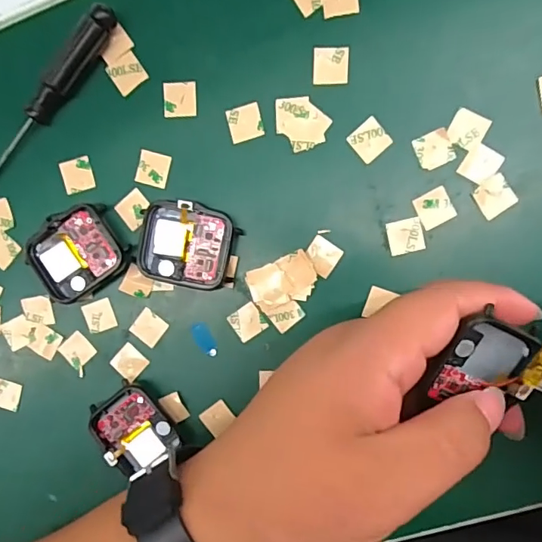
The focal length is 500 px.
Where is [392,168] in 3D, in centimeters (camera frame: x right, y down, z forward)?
(5.5, -4.6, 23.8)

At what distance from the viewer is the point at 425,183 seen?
0.237 m

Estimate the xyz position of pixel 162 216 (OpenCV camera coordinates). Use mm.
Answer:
(-52, -25, 237)

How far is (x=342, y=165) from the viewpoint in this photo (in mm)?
239

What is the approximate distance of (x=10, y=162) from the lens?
0.809 feet

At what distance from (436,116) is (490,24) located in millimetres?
43

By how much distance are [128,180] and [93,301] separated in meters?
0.063

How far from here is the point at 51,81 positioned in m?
0.235

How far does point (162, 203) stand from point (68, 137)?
2.25 inches

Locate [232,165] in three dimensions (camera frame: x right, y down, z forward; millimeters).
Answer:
(-19, -49, 243)

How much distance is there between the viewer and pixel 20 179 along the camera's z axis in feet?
0.812

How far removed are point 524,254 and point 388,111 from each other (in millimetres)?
89

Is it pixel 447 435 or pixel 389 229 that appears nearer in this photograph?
pixel 447 435

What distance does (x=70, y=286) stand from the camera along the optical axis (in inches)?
9.38

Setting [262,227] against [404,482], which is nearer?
[404,482]

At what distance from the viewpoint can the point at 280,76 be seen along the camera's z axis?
24.1 centimetres

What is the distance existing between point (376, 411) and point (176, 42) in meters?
0.189

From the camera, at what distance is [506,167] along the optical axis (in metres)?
0.234

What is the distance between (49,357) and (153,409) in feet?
0.202

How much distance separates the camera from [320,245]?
0.238 m
